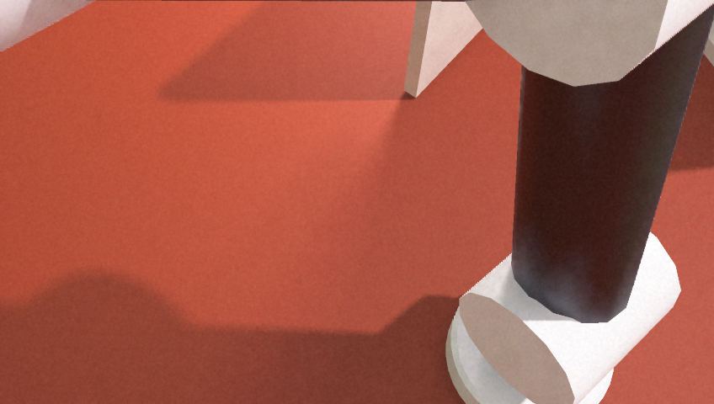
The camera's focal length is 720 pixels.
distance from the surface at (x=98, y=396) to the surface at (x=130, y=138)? roughly 22.9 cm
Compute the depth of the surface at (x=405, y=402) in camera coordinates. roughly 53.5 cm
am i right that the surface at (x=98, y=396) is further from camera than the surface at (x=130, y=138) no
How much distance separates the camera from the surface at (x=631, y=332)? roughly 41.6 cm
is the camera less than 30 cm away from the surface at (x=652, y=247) no
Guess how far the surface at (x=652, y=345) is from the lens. roughly 56.2 cm
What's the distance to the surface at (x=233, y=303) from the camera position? roughly 56.8 cm
